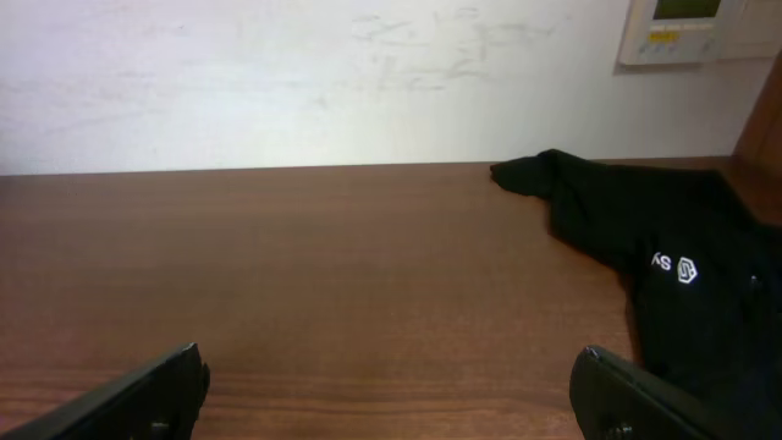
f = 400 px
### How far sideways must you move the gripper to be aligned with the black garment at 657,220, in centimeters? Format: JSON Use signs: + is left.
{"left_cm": -29.0}

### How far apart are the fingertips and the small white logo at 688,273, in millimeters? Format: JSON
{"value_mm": 361}

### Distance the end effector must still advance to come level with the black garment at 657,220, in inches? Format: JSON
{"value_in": 12.5}

